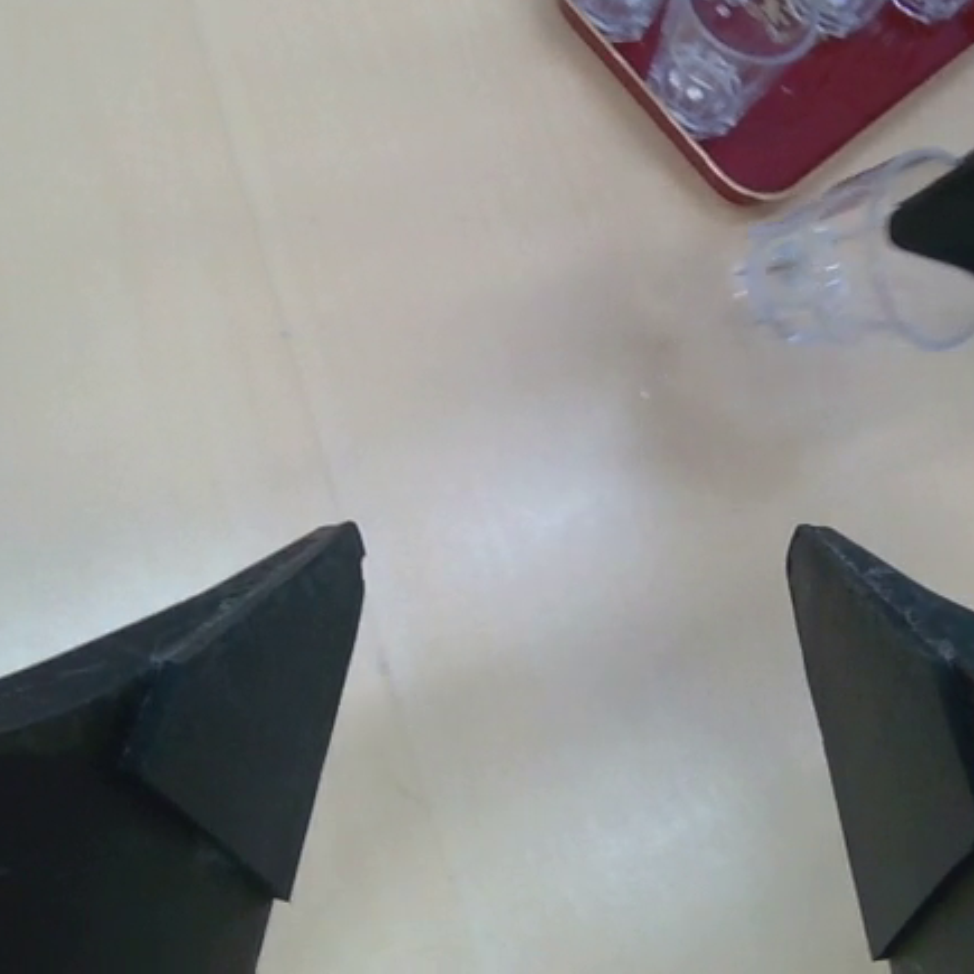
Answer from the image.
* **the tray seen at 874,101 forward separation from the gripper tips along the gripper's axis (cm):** 35.6
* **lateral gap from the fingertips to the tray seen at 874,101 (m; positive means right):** 0.148
